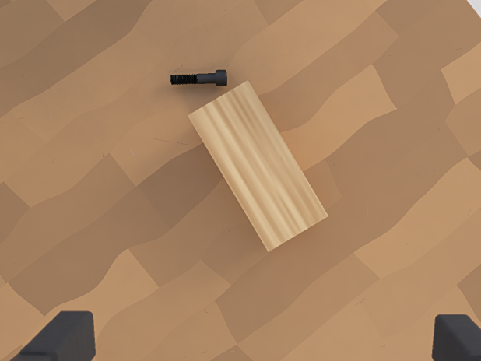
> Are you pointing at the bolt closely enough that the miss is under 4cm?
No.
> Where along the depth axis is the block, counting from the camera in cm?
22.3
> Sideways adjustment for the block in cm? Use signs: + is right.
-0.4
